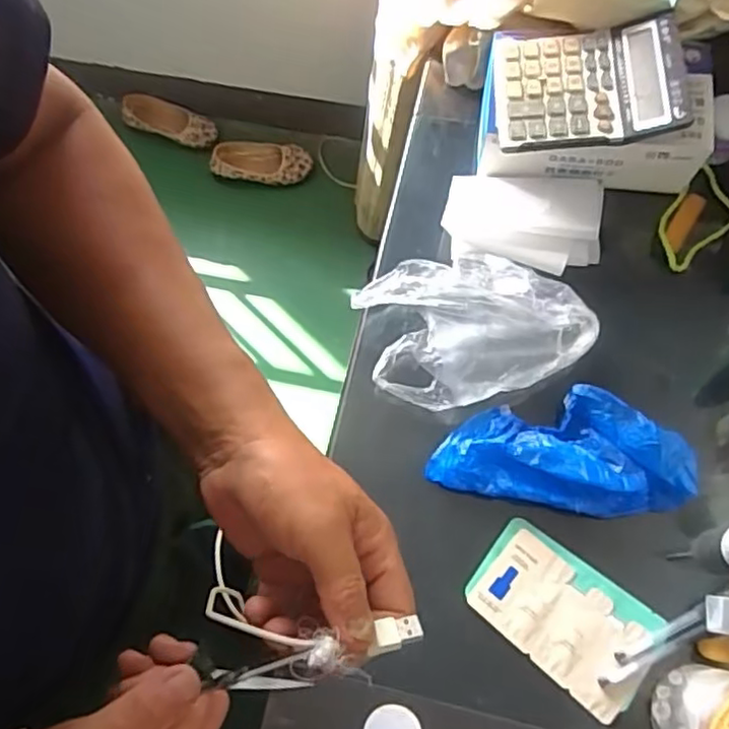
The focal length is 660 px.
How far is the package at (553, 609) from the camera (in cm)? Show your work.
Edge pixels: (481, 561), (643, 678)
Actual size ≈ 17.8 cm
Apparent size = √((643 - 481)² + (678 - 561)²) = 200 px
Depth = focal length · actual size / apparent size = 660 · 17.8 / 200 = 58.7 cm
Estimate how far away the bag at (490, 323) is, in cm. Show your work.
Edge pixels: (352, 308), (589, 308)
Actual size ≈ 22.9 cm
Apparent size = 589 - 352 = 237 px
Depth = focal length · actual size / apparent size = 660 · 22.9 / 237 = 63.8 cm
